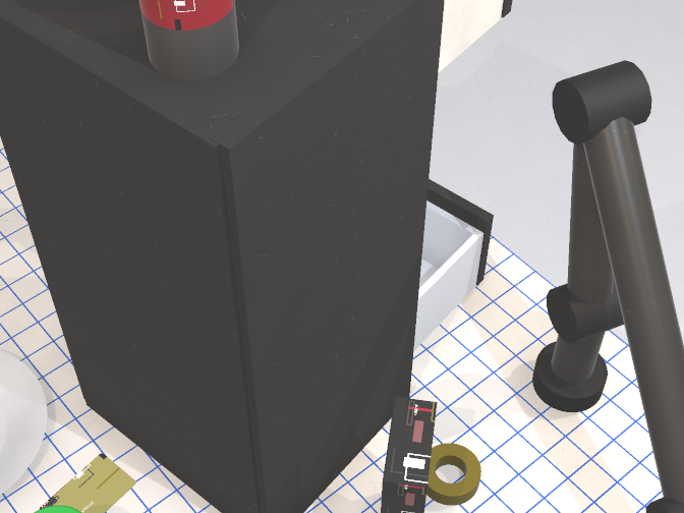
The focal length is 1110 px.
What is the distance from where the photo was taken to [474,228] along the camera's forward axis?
3.977ft

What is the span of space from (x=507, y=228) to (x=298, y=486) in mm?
1313

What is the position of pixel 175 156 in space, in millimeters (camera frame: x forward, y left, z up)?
(716, 107, 65)

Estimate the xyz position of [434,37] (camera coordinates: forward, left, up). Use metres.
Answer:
(0.818, -0.067, 0.160)

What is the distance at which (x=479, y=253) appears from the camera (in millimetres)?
1232

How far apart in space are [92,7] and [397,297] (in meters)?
0.40

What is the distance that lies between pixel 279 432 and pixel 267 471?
1.83 inches

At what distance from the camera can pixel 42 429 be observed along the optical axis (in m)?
1.15

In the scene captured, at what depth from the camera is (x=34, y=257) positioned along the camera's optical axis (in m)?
1.33

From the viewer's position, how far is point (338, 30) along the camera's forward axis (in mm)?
748

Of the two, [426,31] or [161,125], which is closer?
[161,125]

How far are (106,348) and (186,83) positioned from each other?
397 mm

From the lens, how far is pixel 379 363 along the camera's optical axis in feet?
3.51

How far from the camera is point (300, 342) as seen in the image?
89.9cm

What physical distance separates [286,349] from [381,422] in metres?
0.31

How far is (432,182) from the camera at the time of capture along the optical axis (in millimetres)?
1228

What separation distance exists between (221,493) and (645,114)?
1.721 ft

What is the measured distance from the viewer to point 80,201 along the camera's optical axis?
2.828 ft

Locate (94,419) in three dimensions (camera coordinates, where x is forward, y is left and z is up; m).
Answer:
(1.180, 0.264, -0.174)
